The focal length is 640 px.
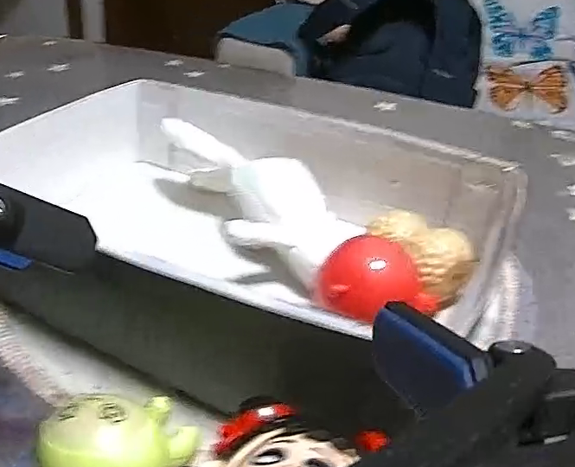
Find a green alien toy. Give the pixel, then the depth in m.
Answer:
(113, 443), 0.204 m

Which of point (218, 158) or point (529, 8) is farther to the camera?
point (529, 8)

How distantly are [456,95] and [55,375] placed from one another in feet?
3.92

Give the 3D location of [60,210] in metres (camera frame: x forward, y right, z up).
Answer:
(0.189, -0.069, 0.006)

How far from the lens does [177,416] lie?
27.5 cm

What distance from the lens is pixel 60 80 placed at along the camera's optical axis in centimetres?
65.0

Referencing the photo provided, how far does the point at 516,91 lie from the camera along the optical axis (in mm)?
1478

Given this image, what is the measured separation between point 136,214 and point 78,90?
0.928ft

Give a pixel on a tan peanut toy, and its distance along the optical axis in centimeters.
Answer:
(433, 244), 32.9 centimeters

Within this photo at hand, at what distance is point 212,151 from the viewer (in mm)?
393

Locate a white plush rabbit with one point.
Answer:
(277,201)

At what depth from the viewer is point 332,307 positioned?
0.28 meters

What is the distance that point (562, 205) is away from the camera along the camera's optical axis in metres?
0.46

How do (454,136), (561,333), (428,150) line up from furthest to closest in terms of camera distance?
(454,136), (428,150), (561,333)

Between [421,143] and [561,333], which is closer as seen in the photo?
[561,333]

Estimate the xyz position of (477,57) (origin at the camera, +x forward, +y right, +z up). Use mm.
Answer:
(1331, 428, 368)

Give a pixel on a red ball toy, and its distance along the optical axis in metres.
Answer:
[368,278], 0.276 metres

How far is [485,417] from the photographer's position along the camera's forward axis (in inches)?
3.04

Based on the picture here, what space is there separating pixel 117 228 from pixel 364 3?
39.62 inches

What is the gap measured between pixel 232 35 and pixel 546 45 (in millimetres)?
799

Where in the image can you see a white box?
(507,192)

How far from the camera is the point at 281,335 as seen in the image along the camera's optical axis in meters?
0.24
